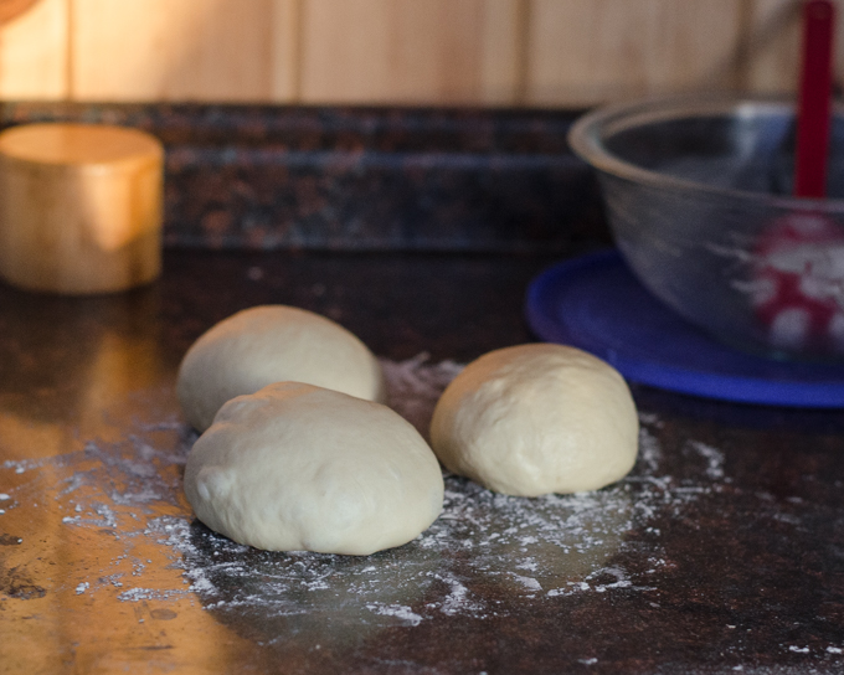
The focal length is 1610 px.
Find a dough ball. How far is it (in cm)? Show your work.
Pixel: (312, 472)
Endpoints: (188, 459), (441, 487)
Size in pixels = √((441 − 188)² + (487 − 459)²) = 255 px
Actual size ≈ 13.0 cm
Distance = focal length × actual size / size in pixels = 1610 × 13.0 / 255 = 82.1 cm
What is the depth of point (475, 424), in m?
0.89
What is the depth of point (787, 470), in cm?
94.3
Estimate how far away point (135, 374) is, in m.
1.03
